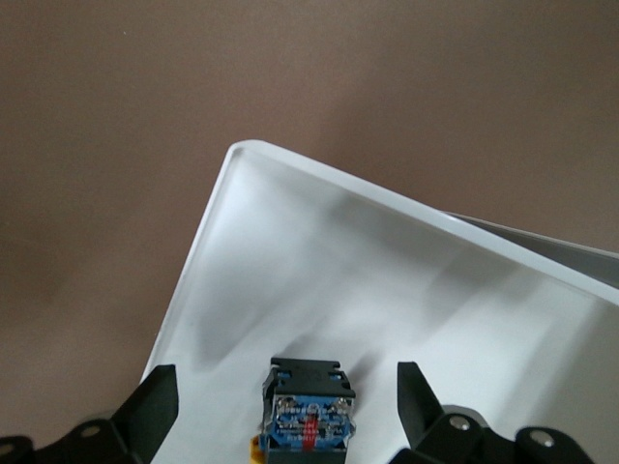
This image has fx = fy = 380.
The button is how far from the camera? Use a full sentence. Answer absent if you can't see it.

The button sits 15.3 cm from the camera.

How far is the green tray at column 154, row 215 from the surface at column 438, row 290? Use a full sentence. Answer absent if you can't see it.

absent

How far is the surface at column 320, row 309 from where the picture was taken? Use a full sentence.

From the lens, the surface at column 320, row 309 is about 18.2 cm away.

